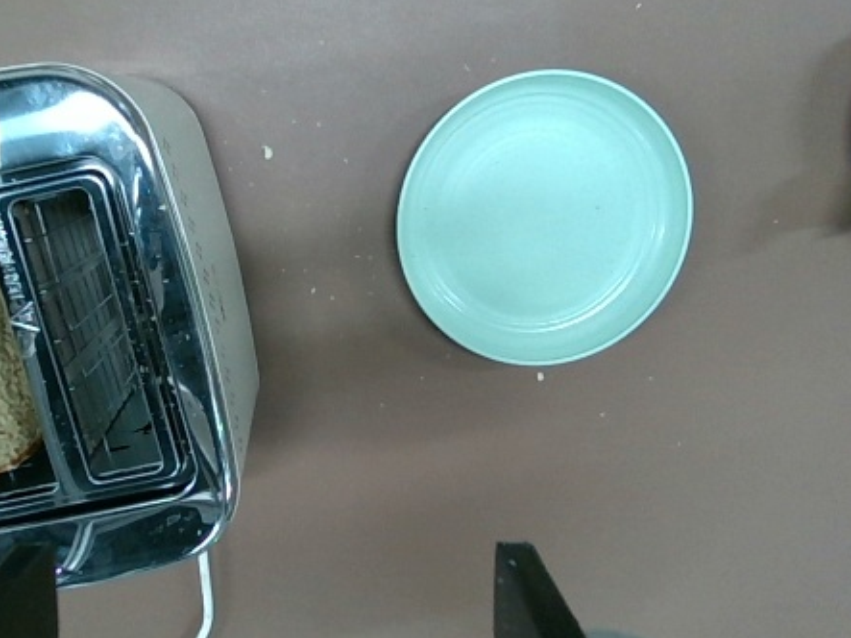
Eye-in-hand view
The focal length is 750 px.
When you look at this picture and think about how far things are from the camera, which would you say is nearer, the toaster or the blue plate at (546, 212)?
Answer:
the toaster
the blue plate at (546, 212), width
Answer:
about 19.8 centimeters
